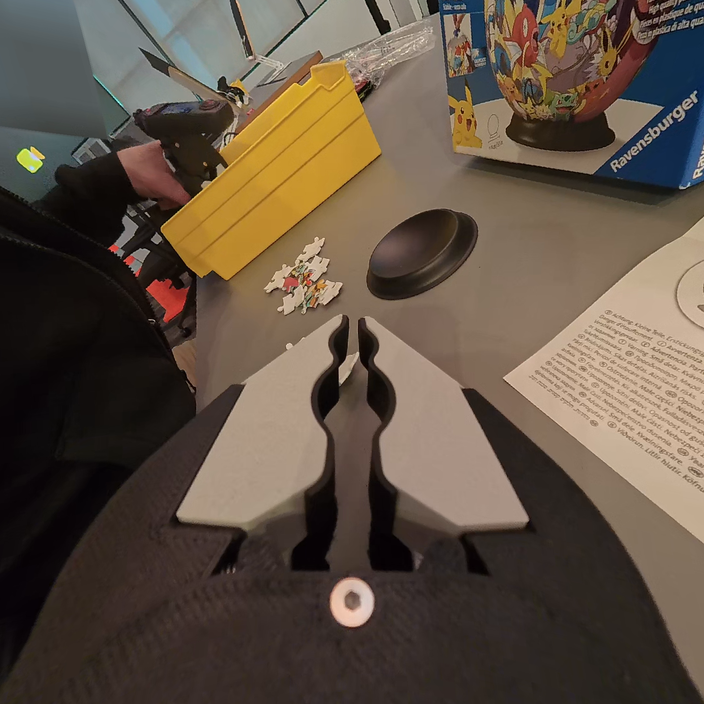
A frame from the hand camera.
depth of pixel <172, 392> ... 33 centimeters.
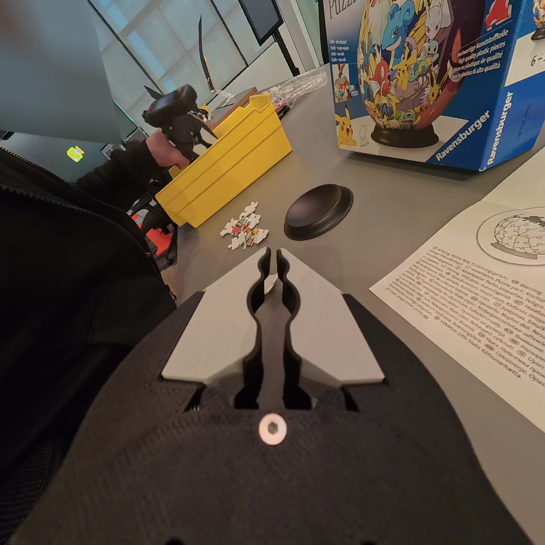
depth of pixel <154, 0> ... 344 centimeters.
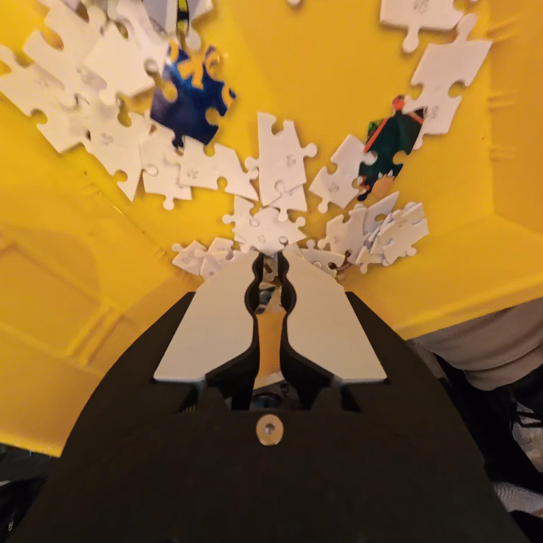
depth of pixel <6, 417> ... 7 centimeters.
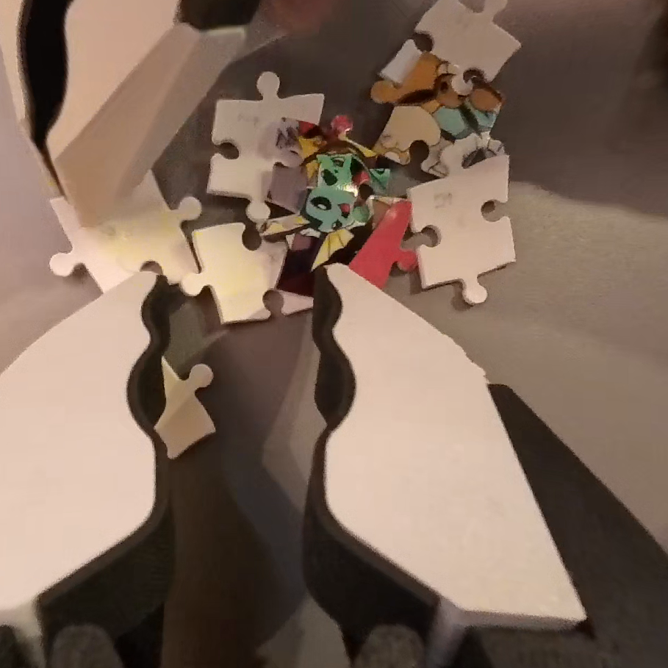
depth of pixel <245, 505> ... 14 centimeters.
